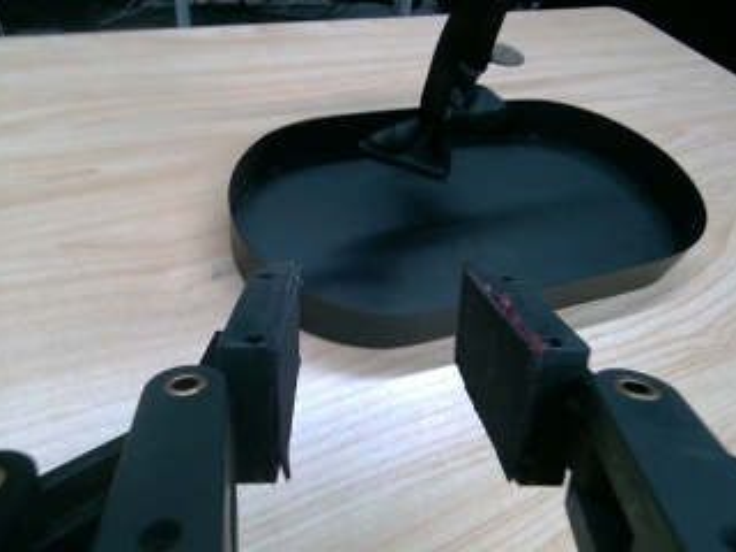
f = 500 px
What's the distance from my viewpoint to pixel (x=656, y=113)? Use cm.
46.0cm
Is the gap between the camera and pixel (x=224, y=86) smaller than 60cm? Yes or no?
yes
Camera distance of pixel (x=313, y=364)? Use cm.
23.3cm
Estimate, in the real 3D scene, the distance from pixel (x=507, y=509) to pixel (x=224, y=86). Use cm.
33.3cm
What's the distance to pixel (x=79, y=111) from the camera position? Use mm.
319mm
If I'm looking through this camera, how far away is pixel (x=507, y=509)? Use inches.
8.2in
